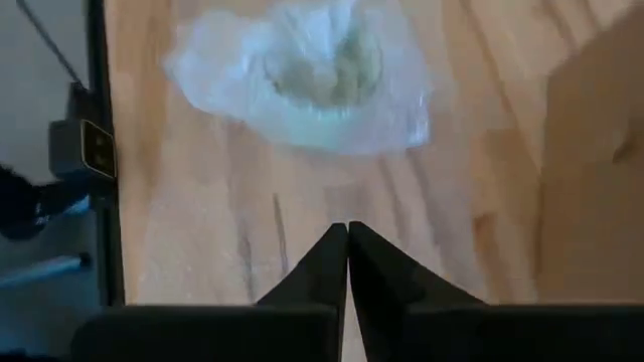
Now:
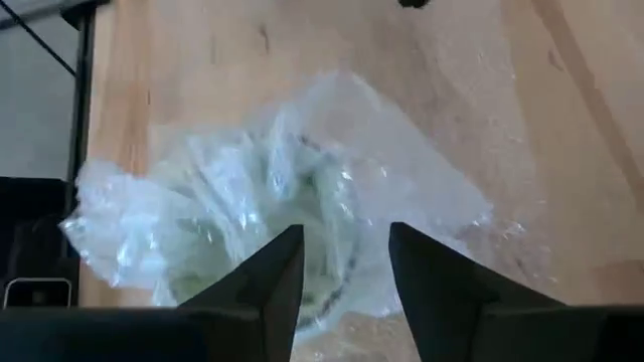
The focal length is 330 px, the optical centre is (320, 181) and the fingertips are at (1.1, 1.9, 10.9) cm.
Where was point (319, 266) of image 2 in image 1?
[356, 81]
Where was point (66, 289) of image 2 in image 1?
[111, 142]
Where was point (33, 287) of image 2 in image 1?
[95, 130]
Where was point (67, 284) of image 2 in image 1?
[111, 139]
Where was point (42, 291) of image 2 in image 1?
[101, 138]
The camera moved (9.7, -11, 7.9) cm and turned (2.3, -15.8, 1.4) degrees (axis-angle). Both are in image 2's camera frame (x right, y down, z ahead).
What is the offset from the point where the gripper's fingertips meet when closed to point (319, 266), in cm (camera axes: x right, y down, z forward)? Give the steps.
In image 1: (356, 81)
Lens distortion: small
Corrected for the turn = (356, 81) rotated by (-2.3, 15.8, -1.4) degrees = (450, 87)
Shift in y = 87 - 266 = -179 px
Pixels from centre = 87 - 181 = -94 px
Depth = (focal length * move down - pixels from centre * move ahead) / shift = (330 * (-11) - (-94) * 7.9) / (-179) = (-3630 - (-742.6)) / (-179) = -2887.4 / (-179) = 16.1 cm
Right of the camera = (x - centre x) * depth / focal length = (319 - 320) * 16.1 / 330 = 0.0 cm
Down from the camera = (y - centre y) * depth / focal length = (266 - 181) * 16.1 / 330 = 4.1 cm
From the fingertips = (right, down, depth) - fingertips = (0.0, 4.1, 16.1) - (1.1, 1.9, 10.9) = (-1.1, 2.2, 5.2) cm
Would the fingertips close on that exact spot? no
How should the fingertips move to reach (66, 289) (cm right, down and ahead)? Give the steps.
In image 1: (111, 142)
Lens distortion: small
Corrected for the turn = (111, 142) rotated by (-2.3, 15.8, -1.4) degrees = (222, 163)
Shift in x = 222 - 66 = 156 px
Pixels from centre = 222 - 320 = -98 px
Depth = (focal length * move right - pixels from centre * move ahead) / shift = (330 * 9.7 - (-98) * 7.9) / 156 = (3201 - (-774.2)) / 156 = 3975.2 / 156 = 25.5 cm
Right of the camera: about -20.0 cm
Down from the camera: about 8.4 cm
From the fingertips = (right, down, depth) - fingertips = (-20.0, 8.4, 25.5) - (1.1, 1.9, 10.9) = (-21.1, 6.5, 14.6) cm
Would the fingertips close on that exact spot? no
